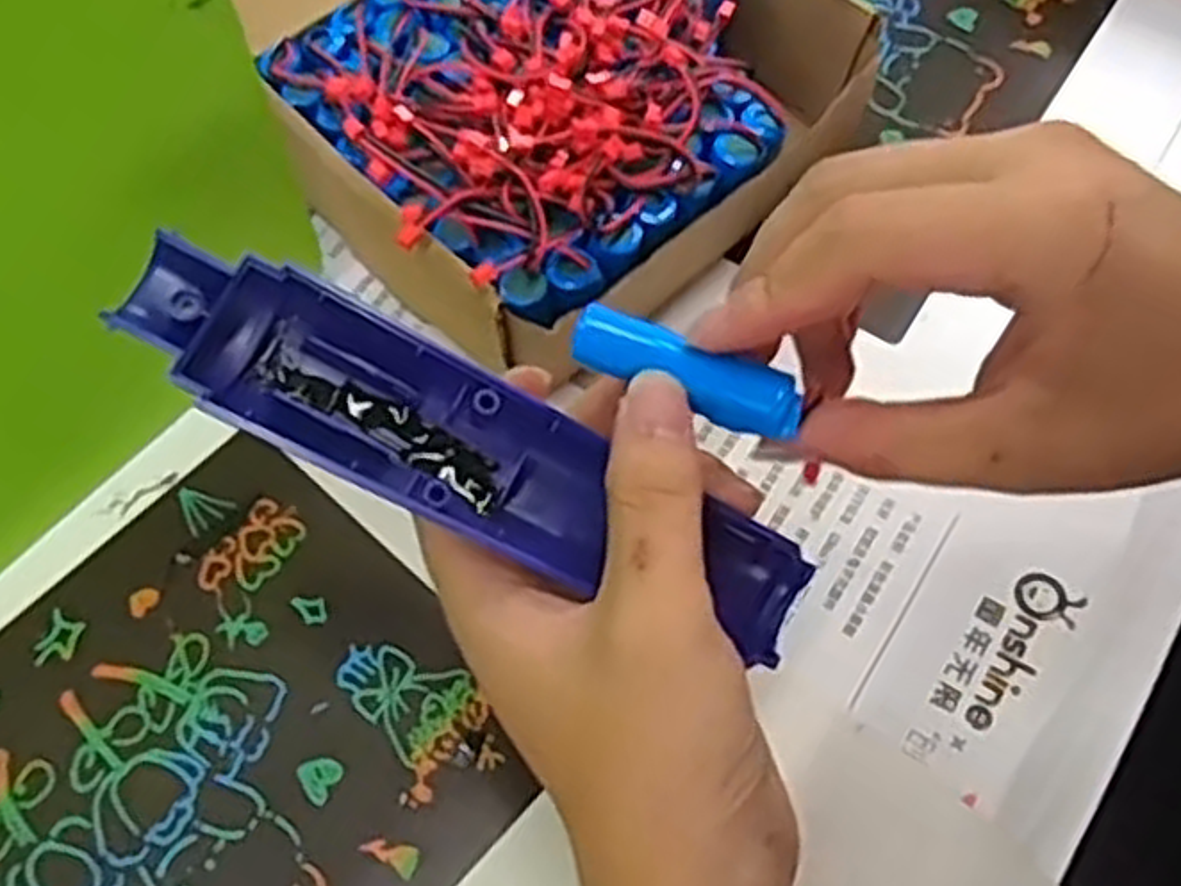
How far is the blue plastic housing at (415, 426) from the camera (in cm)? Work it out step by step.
Edge pixels: (135, 282), (789, 617)
Actual size ≈ 17.3 cm
Size in the image = √((789 - 135)² + (617 - 282)²) = 735 px
Focal length ≈ 1170 px
Distance from the camera = focal length · actual size / size in the image = 1170 · 17.3 / 735 = 27.5 cm
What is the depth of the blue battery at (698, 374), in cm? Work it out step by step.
Edge pixels: (571, 332), (803, 418)
Actual size ≈ 5.6 cm
Size in the image = √((803 - 571)² + (418 - 332)²) = 247 px
Distance from the camera = focal length · actual size / size in the image = 1170 · 5.6 / 247 = 26.5 cm
